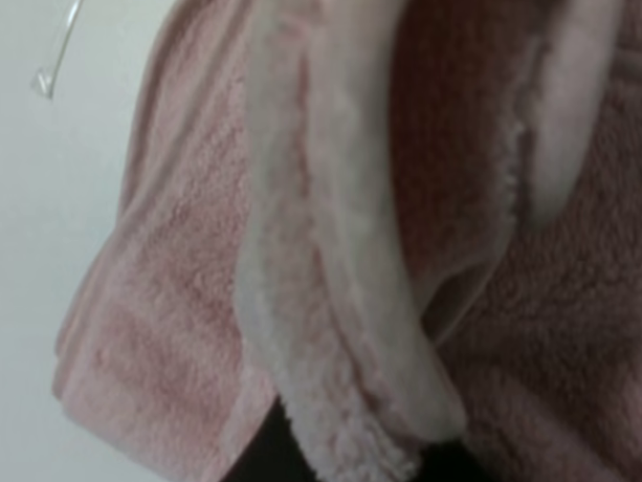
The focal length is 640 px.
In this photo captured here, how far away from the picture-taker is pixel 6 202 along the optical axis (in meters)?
0.215

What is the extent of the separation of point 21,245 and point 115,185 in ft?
0.136

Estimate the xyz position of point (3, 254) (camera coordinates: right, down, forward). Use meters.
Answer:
(-0.107, 0.004, 0.217)

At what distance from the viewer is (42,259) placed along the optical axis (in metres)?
0.213

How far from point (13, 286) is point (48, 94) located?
2.57 inches

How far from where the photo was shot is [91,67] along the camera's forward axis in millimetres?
201

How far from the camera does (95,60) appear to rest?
20.0 cm

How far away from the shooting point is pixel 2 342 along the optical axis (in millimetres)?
221

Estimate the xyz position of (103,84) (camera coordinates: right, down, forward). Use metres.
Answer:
(-0.068, -0.049, 0.201)

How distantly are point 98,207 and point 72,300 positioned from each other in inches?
1.23

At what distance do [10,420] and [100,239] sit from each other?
0.244 ft

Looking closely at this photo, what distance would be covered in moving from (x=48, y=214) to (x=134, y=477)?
91mm

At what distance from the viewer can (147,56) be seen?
193mm

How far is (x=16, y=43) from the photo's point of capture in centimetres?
20.7

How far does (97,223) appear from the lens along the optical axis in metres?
0.206

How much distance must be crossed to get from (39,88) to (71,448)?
0.393ft

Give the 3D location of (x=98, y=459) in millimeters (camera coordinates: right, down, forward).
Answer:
(-74, 73, 215)

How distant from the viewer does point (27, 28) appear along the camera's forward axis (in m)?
0.205
